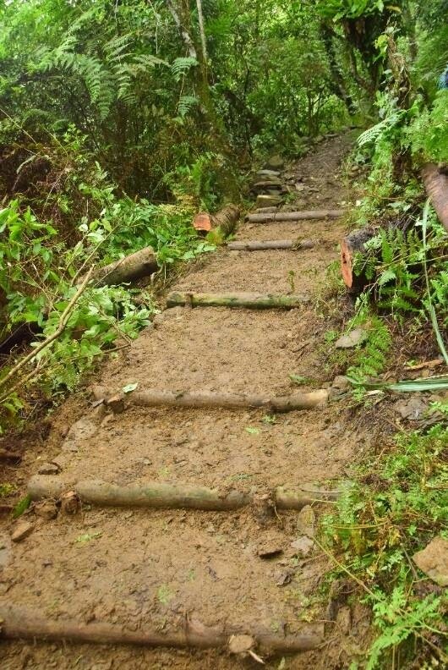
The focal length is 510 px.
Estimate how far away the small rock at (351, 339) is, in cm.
333.6
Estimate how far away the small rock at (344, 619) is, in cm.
188.2
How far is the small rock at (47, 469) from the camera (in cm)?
290.2
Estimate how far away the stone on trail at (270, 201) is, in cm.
705.9
